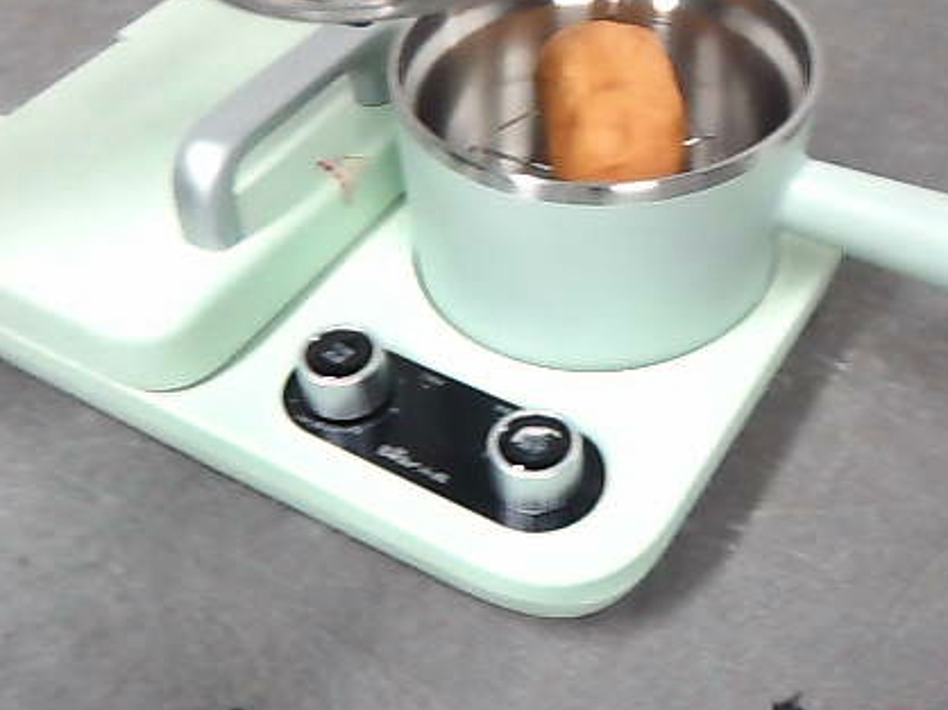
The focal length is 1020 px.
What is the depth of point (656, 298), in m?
0.372
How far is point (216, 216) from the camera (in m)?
0.388
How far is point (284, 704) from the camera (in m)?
0.379
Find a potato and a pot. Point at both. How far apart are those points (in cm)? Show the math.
Potato: pixel (613, 107), depth ≈ 36.8 cm
Pot: pixel (563, 273), depth ≈ 36.1 cm
Difference across the image ≈ 6.3 cm
Depth difference = 36.8 − 36.1 = 0.7 cm
Distance = √(difference across the image² + depth difference²) = √(6.3² + 0.7²) = 6.3 cm
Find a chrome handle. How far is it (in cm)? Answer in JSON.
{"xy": [230, 130], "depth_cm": 38.3}
